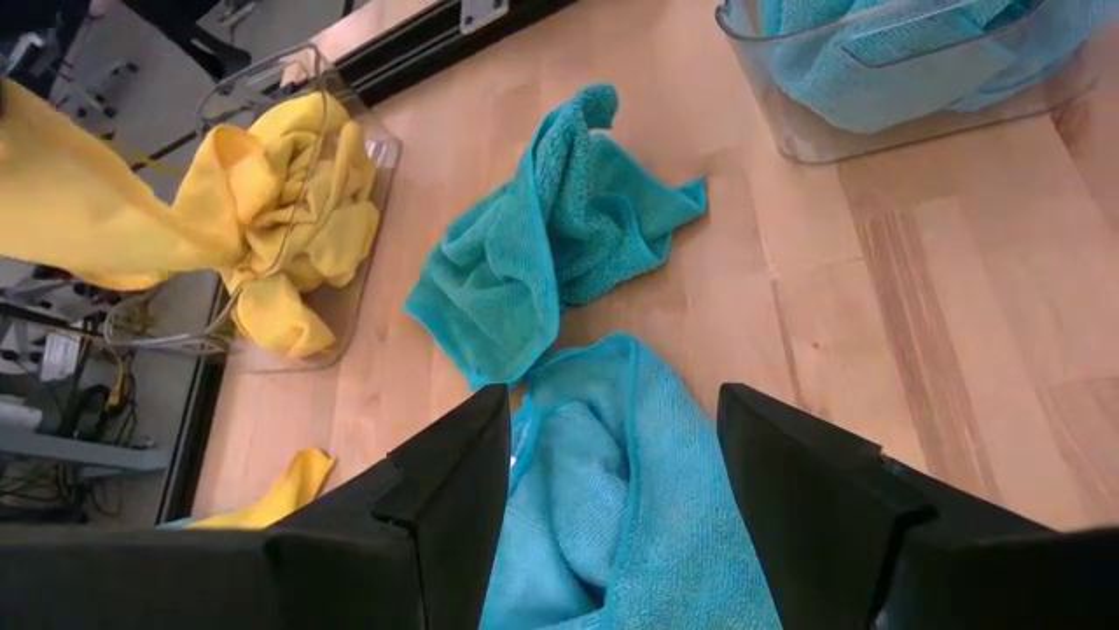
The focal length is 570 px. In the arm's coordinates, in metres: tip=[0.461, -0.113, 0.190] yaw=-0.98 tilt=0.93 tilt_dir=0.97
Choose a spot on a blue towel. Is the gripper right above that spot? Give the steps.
Blue towel: pixel (602, 508)
Where the gripper would land: (770, 536)
Offset right in the image ≈ -0.066 m
Offset up in the image ≈ 0.012 m
Image right, in the arm's axes = (cos(yaw), sin(yaw)) = (cos(-0.98), sin(-0.98)) = (0.557, -0.830)
Image up, in the arm's axes = (-sin(yaw), cos(yaw)) = (0.830, 0.557)
Move = offset right * image right + offset up * image up = -0.066 * (0.557, -0.830) + 0.012 * (0.830, 0.557) = (-0.027, 0.061) m
Target = tip + move = (0.461, -0.113) + (-0.027, 0.061) = (0.434, -0.052) m
Distance to move = sqrt((-0.027)^2 + 0.061^2) = 0.067 m
Lined up (within 0.02 m)? 0.067 >= 0.02, so no
